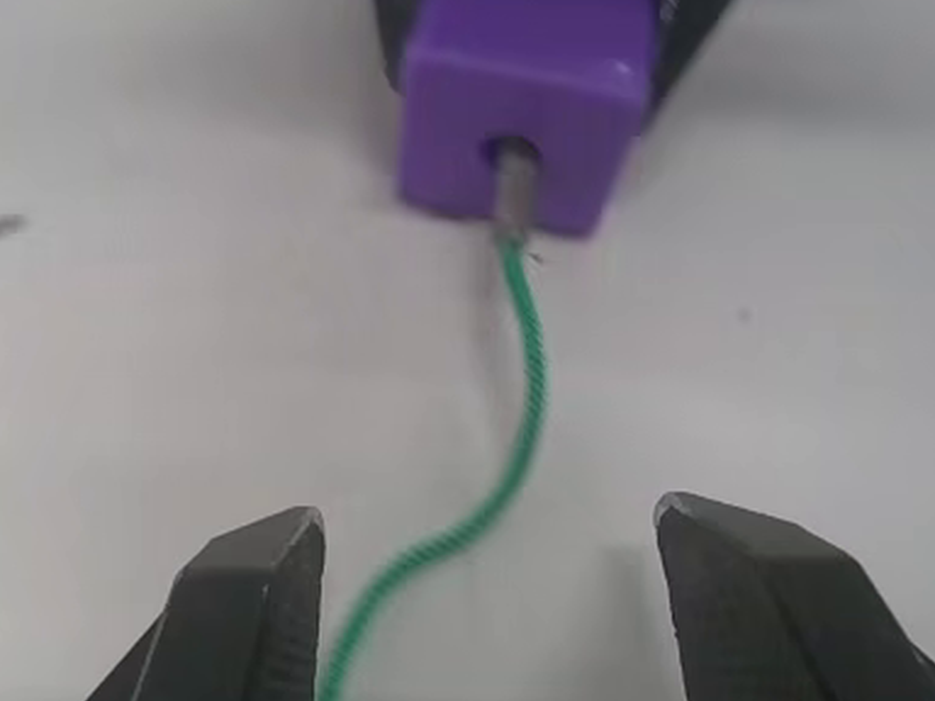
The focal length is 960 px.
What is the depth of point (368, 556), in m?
0.113
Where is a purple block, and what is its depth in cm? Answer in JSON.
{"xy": [534, 35], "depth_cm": 11.6}
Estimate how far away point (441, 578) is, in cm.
11.2
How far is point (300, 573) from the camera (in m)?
0.085
